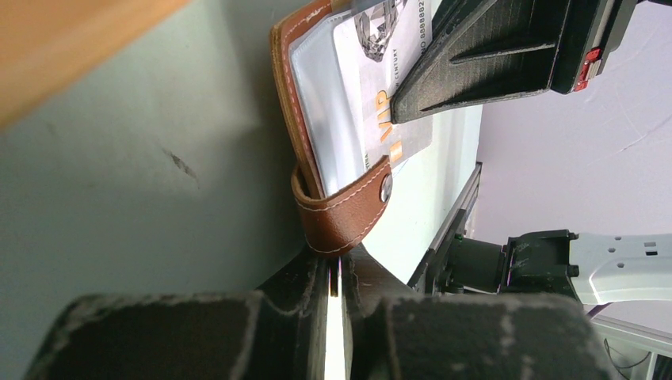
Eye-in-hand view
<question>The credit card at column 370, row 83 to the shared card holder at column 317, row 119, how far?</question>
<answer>4.9cm</answer>
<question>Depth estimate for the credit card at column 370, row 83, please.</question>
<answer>14.9cm</answer>
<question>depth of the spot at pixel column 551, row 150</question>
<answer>62.6cm</answer>
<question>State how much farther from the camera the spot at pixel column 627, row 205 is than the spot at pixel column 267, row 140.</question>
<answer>48.0cm</answer>
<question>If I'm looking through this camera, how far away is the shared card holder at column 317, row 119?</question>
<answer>11.2cm</answer>
